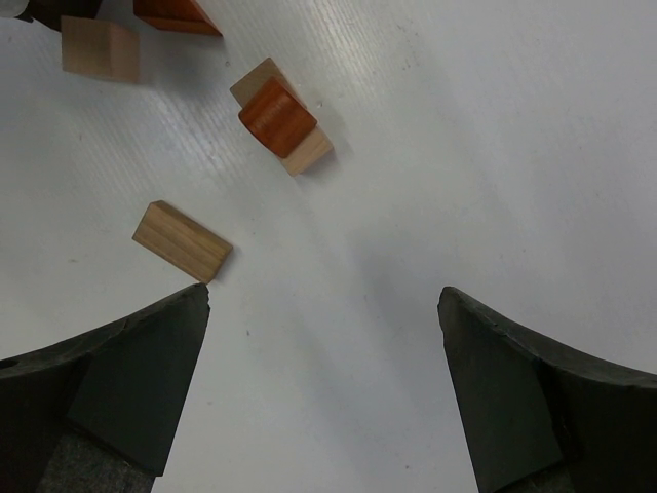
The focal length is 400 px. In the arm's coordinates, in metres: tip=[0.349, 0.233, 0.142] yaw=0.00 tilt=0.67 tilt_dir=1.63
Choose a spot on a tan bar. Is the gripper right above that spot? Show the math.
Tan bar: at (183, 241)
Spot straight below the gripper: (339, 232)
Error right in the image ~ -0.103 m
Error up in the image ~ -0.005 m
Image right, in the arm's axes = (cos(yaw), sin(yaw)) = (cos(0.00), sin(0.00)) = (1.000, 0.000)
Image up, in the arm's axes = (-sin(yaw), cos(yaw)) = (0.000, 1.000)
Move = error right * image right + error up * image up = -0.103 * (1.000, 0.000) + (-0.005) * (0.000, 1.000) = (-0.103, -0.005) m
Target = tip + move = (0.349, 0.233) + (-0.103, -0.005) = (0.246, 0.228) m
Length of the move = sqrt((-0.103)**2 + (-0.005)**2) = 0.103 m
Lined up (within 0.02 m)? 0.103 >= 0.02, so no
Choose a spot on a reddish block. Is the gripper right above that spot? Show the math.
Reddish block: at (278, 115)
Spot straight below the gripper: (339, 232)
Error right in the image ~ -0.031 m
Error up in the image ~ 0.072 m
Image right, in the arm's axes = (cos(yaw), sin(yaw)) = (cos(0.00), sin(0.00)) = (1.000, 0.000)
Image up, in the arm's axes = (-sin(yaw), cos(yaw)) = (0.000, 1.000)
Move = error right * image right + error up * image up = -0.031 * (1.000, 0.000) + 0.072 * (0.000, 1.000) = (-0.031, 0.072) m
Target = tip + move = (0.349, 0.233) + (-0.031, 0.072) = (0.318, 0.305) m
Length of the move = sqrt((-0.031)**2 + 0.072**2) = 0.078 m
Lined up (within 0.02 m)? 0.078 >= 0.02, so no
